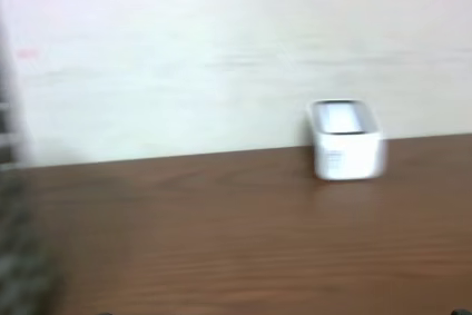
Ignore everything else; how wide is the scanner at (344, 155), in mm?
97 mm.
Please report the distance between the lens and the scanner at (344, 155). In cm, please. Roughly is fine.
51 cm.
